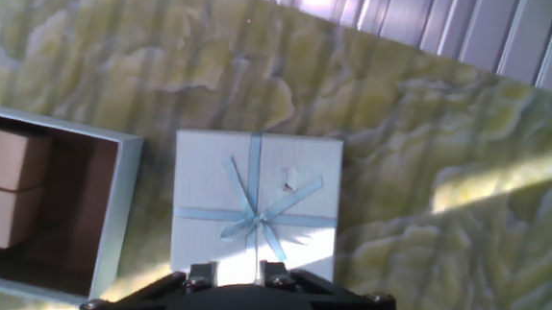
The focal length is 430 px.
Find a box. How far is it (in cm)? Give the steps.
Location: (258, 181)
Opposite edges: (173, 205), (336, 214)
Span in the image = √((336 − 173)² + (214 − 205)²) = 163 px
Actual span ≈ 14.0 cm
Distance from the camera = focal length × actual span ÷ span in the image = 430 × 14.0 ÷ 163 = 36.9 cm
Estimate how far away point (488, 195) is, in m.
0.407
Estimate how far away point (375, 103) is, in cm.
39.8
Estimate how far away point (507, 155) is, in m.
0.403
